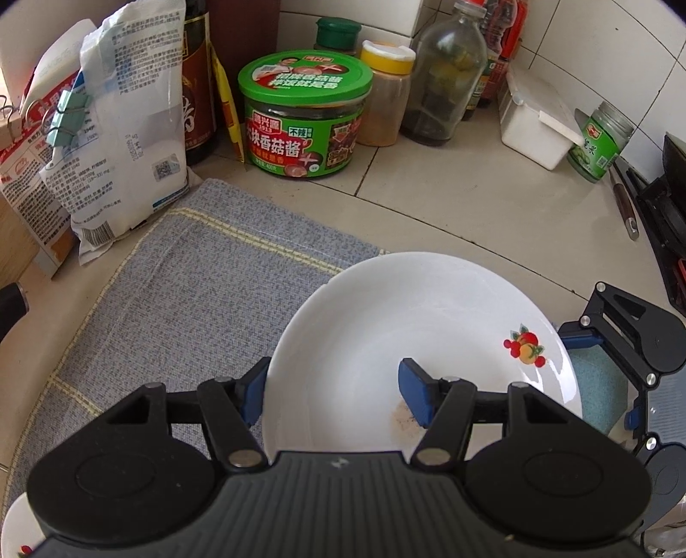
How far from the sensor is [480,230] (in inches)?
9.99

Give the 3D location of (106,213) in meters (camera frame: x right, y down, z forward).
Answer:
(-0.156, -0.050, 0.169)

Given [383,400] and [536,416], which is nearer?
[536,416]

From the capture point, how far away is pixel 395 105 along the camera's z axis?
257mm

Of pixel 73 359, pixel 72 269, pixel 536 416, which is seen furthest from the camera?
pixel 72 269

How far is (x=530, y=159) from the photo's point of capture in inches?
13.76

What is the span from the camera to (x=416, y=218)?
24.6 cm

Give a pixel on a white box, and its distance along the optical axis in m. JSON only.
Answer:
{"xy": [536, 125], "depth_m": 0.301}

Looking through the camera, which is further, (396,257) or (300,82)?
(300,82)

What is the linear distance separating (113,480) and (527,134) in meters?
0.46

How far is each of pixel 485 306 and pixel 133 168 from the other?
0.24 meters

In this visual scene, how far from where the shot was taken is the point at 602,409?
0.18 metres

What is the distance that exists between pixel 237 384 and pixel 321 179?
194 millimetres

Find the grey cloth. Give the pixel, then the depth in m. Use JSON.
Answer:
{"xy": [193, 301], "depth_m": 0.181}

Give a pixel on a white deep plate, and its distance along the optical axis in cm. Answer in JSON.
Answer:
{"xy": [407, 326], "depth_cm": 17.6}

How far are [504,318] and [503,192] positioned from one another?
7.03 inches

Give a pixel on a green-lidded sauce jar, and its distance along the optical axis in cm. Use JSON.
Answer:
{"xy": [305, 116], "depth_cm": 19.5}

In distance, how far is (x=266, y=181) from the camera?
0.24 meters

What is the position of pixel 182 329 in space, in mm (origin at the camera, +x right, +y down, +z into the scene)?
(-92, 24, 171)

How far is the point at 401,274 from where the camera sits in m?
0.17

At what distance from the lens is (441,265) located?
176 mm
